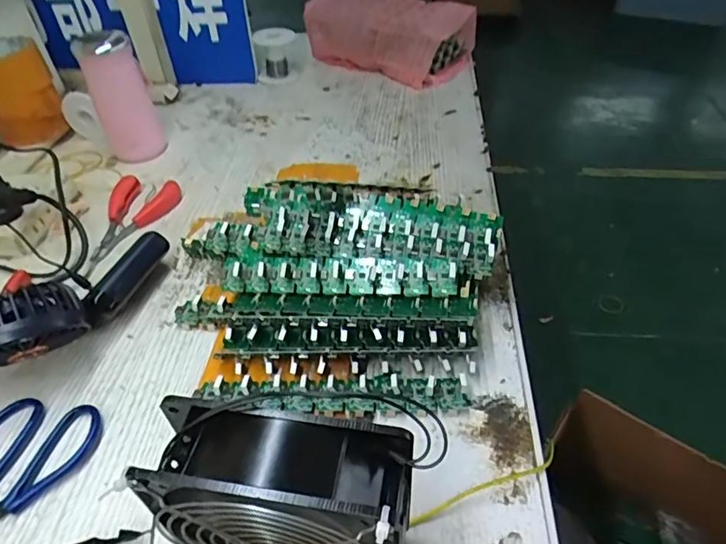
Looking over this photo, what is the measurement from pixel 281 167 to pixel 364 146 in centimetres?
10.3

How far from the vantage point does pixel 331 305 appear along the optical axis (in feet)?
1.345

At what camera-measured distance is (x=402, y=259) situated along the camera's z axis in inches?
16.27

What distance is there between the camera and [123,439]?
36.9 cm

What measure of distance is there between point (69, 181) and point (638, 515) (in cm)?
95.0

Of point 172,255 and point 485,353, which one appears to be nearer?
point 485,353

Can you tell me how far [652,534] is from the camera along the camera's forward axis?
834 mm

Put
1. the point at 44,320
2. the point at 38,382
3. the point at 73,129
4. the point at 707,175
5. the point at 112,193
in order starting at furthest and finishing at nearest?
the point at 707,175
the point at 73,129
the point at 112,193
the point at 38,382
the point at 44,320

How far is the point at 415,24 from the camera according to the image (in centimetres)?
72.7

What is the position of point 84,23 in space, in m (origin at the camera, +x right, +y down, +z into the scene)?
(-0.385, -0.343, 0.710)

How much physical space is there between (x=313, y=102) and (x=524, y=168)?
1.222 m

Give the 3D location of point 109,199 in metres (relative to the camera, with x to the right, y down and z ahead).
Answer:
(-0.268, -0.077, 0.548)

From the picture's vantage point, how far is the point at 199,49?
28.44 inches

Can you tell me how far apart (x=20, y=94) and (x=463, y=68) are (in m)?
0.566

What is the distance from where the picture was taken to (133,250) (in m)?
0.461

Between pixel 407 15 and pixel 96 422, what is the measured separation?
64.6cm

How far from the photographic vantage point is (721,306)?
4.380 feet

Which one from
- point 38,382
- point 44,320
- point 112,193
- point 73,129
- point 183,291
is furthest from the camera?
point 73,129

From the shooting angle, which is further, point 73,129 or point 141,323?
point 73,129

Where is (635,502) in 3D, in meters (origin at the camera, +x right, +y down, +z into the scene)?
(0.440, 0.371, 0.836)

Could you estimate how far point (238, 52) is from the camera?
0.725 metres

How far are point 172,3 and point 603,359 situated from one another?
3.733 ft

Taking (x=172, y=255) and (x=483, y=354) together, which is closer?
(x=483, y=354)
